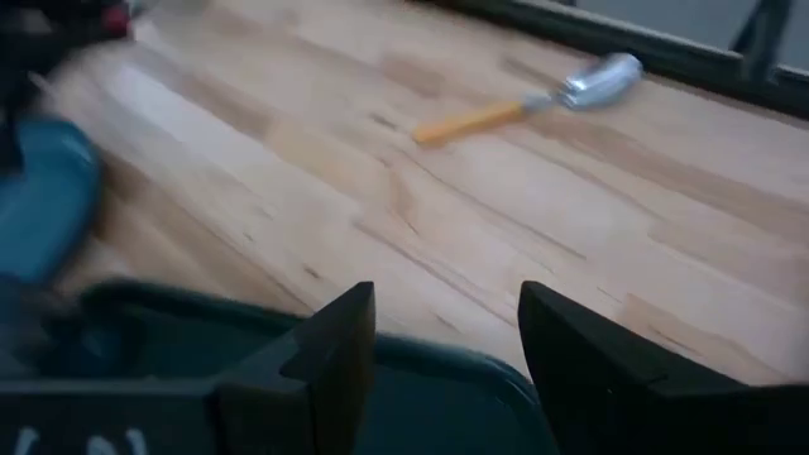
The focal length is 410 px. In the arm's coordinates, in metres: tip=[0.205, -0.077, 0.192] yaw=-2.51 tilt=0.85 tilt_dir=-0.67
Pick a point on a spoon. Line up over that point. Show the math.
Spoon: at (594, 87)
Where the gripper would land: (507, 375)
Gap right in the image ≈ 0.095 m
Gap up in the image ≈ 0.223 m
Image right, in the arm's axes = (cos(yaw), sin(yaw)) = (cos(-2.51), sin(-2.51)) = (-0.807, -0.590)
Image up, in the arm's axes = (-sin(yaw), cos(yaw)) = (0.590, -0.807)
Move = gap right · image right + gap up · image up = 0.095 · (-0.807, -0.590) + 0.223 · (0.590, -0.807) = (0.055, -0.236) m
New position = tip + move = (0.205, -0.077) + (0.055, -0.236) = (0.260, -0.313) m
Distance to move = √(0.055² + (-0.236)²) = 0.242 m
Lined up to begin with (within 0.02 m)? 0.242 ≥ 0.02, so no
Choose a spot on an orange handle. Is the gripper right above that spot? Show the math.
Orange handle: at (434, 133)
Where the gripper would land: (507, 375)
Gap right in the image ≈ -0.044 m
Gap up in the image ≈ 0.211 m
Image right, in the arm's axes = (cos(yaw), sin(yaw)) = (cos(-2.51), sin(-2.51)) = (-0.807, -0.590)
Image up, in the arm's axes = (-sin(yaw), cos(yaw)) = (0.590, -0.807)
Move = gap right · image right + gap up · image up = -0.044 · (-0.807, -0.590) + 0.211 · (0.590, -0.807) = (0.160, -0.144) m
New position = tip + move = (0.205, -0.077) + (0.160, -0.144) = (0.365, -0.221) m
Distance to move = √(0.160² + (-0.144)²) = 0.215 m
Lined up (within 0.02 m)? 0.215 ≥ 0.02, so no
